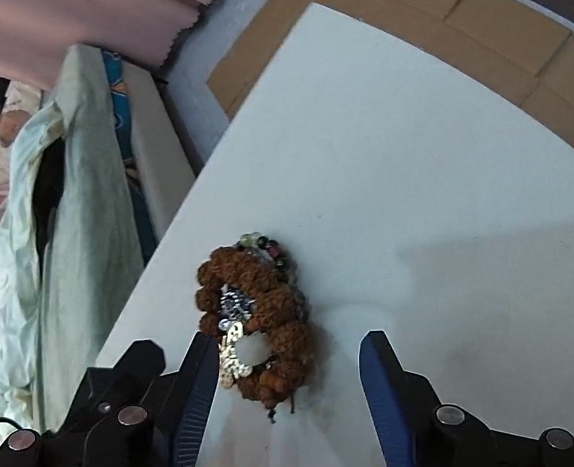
Query: What's the distance between the point at (564,241) and the point at (49,411)?
A: 1788 mm
B: 1188 mm
C: 524 mm
D: 789 mm
Result: D
Query: Camera distance of the point at (0,190)?
A: 3248 mm
B: 1544 mm
C: 734 mm
D: 6833 mm
Result: B
Query: How far is it from the point at (298,422) over to the point at (94,240)?
A: 1037 mm
B: 510 mm
C: 251 mm
Result: B
Query: Find the depth of the point at (521,367).
A: 244 mm
B: 57 mm
C: 118 mm
Result: C
Query: Work out how far the point at (65,282) is from the point at (521,367).
A: 651 mm
B: 1195 mm
C: 2195 mm
Result: A
Query: What's the range from the camera to the point at (298,422)?
A: 69 mm
B: 190 mm
C: 136 mm
D: 97 mm
Result: B
Query: How far does the point at (49,411) lie from the point of view of this shot?
A: 1787 mm
B: 1009 mm
C: 322 mm
D: 570 mm
Result: D
Query: Measure how much further back the point at (65,282) is relative to the point at (564,241).
A: 1506 mm
B: 2729 mm
C: 831 mm
D: 459 mm
Result: D
